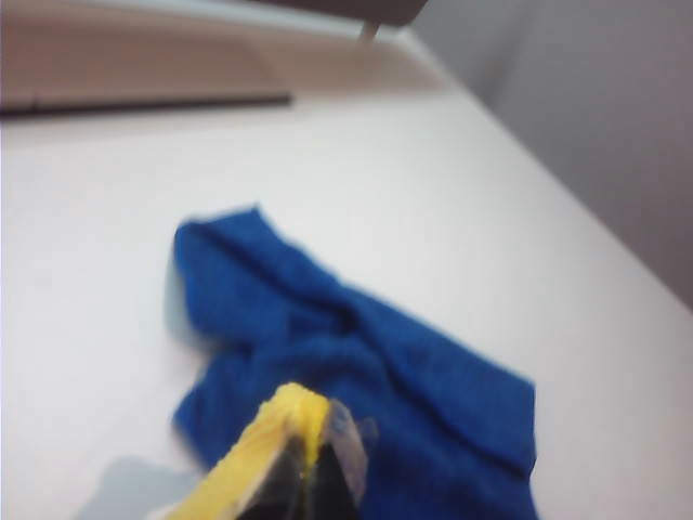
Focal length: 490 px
Does the camera see the surface at (314, 306) from a shorter distance than the surface at (428, 245)? Answer yes or no.
Yes.
Find the depth of the surface at (456, 307). In centimeters, please. Leave out the unit.
44.2
Which is nearer to us in this shot, the surface at (133, 348) or the surface at (470, 160)?
surface at (133, 348)
Depth estimate for the surface at (508, 202), please. In centimeters, please. Leave out the unit.
68.3
In three-dimensional space, how far apart are the surface at (133, 348) and the surface at (456, 307) in centimeters? Leave out the unit.
27.9
In this picture, how far from the camera is the surface at (169, 249) in centimeters? Leave out the unit.
30.5
